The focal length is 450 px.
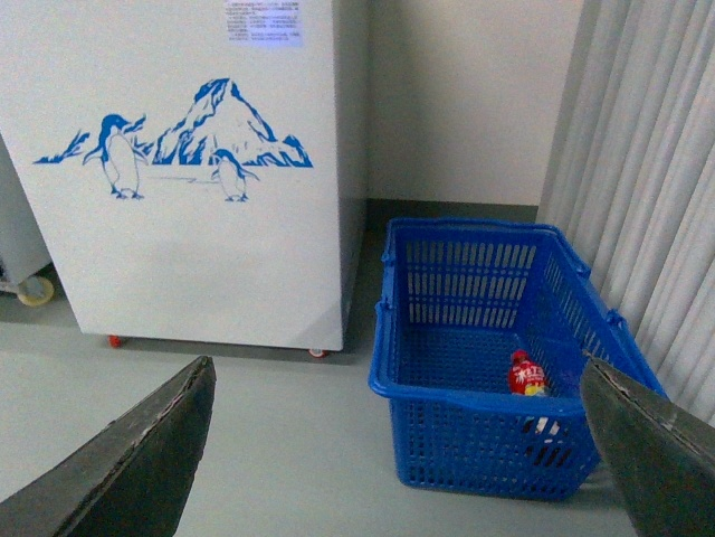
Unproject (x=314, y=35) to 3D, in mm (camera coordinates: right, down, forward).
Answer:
(-56, -308, 571)

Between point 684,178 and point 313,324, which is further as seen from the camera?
point 313,324

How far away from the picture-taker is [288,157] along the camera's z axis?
649 mm

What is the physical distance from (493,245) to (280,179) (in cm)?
43.8

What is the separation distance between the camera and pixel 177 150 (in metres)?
0.652

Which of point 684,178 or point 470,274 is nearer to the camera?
point 684,178

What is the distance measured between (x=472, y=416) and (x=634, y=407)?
524mm

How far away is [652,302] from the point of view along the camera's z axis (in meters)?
0.643

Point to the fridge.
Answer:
(191, 245)

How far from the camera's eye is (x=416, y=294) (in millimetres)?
933

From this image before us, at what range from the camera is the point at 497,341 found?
36.16 inches

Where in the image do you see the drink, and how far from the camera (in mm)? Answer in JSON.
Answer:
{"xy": [526, 375], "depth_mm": 769}

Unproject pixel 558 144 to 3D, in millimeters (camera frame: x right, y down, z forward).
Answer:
(484, -312, 1069)

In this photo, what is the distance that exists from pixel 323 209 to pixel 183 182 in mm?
217

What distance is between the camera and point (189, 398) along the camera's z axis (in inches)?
3.38

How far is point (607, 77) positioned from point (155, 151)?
80.8 centimetres

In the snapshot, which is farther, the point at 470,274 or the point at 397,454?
the point at 470,274

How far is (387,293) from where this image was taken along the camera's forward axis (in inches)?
27.13

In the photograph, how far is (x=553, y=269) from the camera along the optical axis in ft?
2.641
